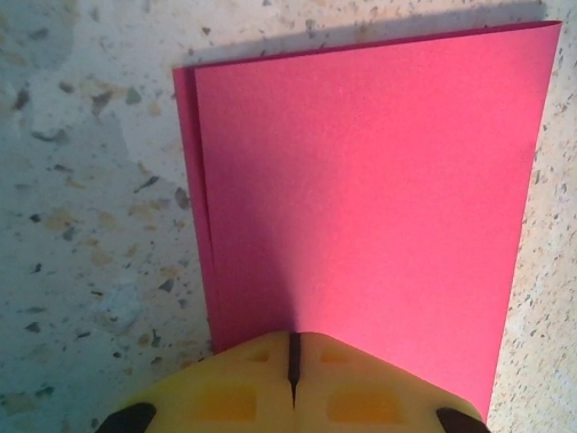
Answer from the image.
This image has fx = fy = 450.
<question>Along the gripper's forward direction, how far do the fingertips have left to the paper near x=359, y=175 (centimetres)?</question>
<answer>1.3</answer>
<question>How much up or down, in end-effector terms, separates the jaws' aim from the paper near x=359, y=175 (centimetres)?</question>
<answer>up by 3.6</answer>
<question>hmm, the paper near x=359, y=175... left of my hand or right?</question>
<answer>right</answer>
